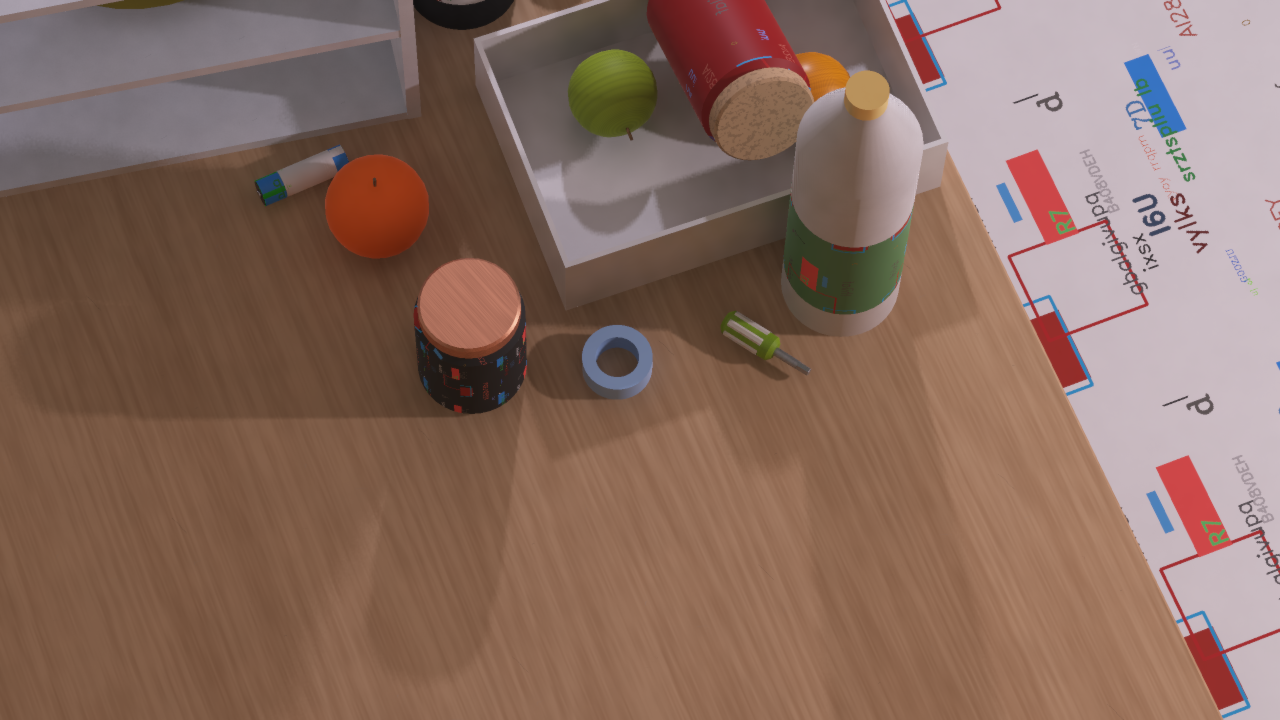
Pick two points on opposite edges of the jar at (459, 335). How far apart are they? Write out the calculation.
Real span ≈ 7.8 cm
Edge pixels: (415, 337), (525, 334)
Span in the image = sqrt((525 - 415)^2 + (337 - 334)^2) = 110 px
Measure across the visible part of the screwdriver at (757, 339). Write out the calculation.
Real span ≈ 7.4 cm
Edge pixels: (724, 319), (809, 372)
Span in the image = sqrt((809 - 724)^2 + (372 - 319)^2) = 100 px
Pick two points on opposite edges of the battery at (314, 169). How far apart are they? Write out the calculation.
Real span ≈ 7.1 cm
Edge pixels: (258, 194), (346, 156)
Span in the image = sqrt((346 - 258)^2 + (194 - 156)^2) = 96 px
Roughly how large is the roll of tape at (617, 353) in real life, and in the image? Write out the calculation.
Real span ≈ 5.6 cm
Edge pixels: (617, 325), (617, 399)
Span in the image = 399 - 325 = 74 px
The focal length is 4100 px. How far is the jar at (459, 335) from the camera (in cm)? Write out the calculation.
Depth = focal length * real span / span in the image = 4100 * 7.8 / 110 = 290.7 cm
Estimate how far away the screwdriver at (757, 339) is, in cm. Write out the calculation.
Depth = focal length * real span / span in the image = 4100 * 7.4 / 100 = 303.4 cm
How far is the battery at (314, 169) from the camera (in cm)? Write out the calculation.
Depth = focal length * real span / span in the image = 4100 * 7.1 / 96 = 303.2 cm
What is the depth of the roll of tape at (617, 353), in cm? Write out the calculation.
Depth = focal length * real span / span in the image = 4100 * 5.6 / 74 = 310.3 cm
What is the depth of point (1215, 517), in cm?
364.7
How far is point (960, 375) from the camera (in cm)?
302.8
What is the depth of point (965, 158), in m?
3.786
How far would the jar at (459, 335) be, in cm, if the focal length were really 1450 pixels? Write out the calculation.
Depth = focal length * real span / span in the image = 1450 * 7.8 / 110 = 102.8 cm
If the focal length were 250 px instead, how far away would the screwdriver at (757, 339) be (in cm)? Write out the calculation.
Depth = focal length * real span / span in the image = 250 * 7.4 / 100 = 18.5 cm
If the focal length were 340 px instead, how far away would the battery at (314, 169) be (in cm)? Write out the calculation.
Depth = focal length * real span / span in the image = 340 * 7.1 / 96 = 25.1 cm
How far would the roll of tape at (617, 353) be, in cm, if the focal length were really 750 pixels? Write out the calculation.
Depth = focal length * real span / span in the image = 750 * 5.6 / 74 = 56.8 cm
